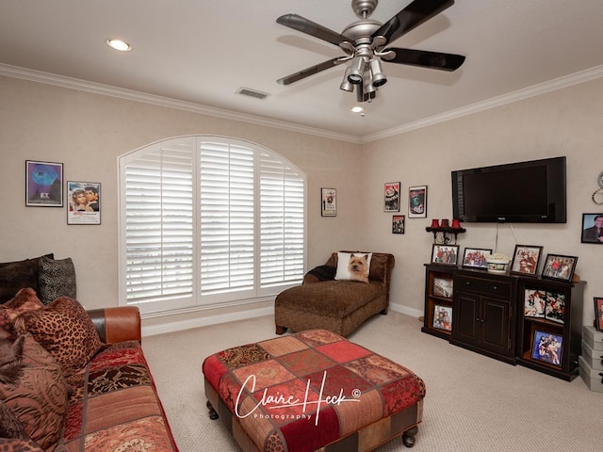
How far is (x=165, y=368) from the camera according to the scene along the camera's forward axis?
2.92 m

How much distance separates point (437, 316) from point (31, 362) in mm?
3689

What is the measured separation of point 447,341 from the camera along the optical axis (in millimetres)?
3605

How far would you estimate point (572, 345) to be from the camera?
283 cm

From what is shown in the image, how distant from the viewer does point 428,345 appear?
3.50 m

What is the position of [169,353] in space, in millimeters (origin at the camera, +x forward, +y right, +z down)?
(3234, -1315, 1268)

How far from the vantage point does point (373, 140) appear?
5188 mm

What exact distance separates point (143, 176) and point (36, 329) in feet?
7.25

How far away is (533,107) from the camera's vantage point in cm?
332

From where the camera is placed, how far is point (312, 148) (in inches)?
192

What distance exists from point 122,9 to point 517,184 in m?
3.71

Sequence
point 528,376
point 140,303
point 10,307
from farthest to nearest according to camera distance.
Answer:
point 140,303
point 528,376
point 10,307

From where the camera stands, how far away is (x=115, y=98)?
344 cm

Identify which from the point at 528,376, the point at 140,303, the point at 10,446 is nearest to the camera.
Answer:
the point at 10,446

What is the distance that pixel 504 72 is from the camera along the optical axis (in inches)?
116

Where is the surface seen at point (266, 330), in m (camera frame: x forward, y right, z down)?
(3.91, -0.42, 1.25)

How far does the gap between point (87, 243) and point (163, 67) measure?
1.90 metres

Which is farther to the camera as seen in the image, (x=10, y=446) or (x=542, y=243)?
(x=542, y=243)

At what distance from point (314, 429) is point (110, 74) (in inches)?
134

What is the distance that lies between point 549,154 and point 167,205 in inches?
159

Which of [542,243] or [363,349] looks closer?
[363,349]

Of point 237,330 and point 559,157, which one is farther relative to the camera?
point 237,330

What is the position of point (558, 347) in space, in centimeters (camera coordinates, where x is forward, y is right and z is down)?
(282, 222, 106)
